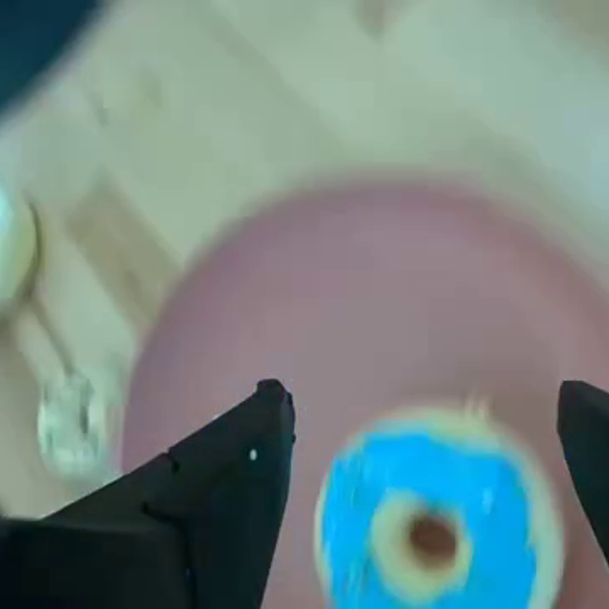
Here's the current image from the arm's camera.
How far is the blue-iced donut from my fingertips (cm)? Number only. 6.8
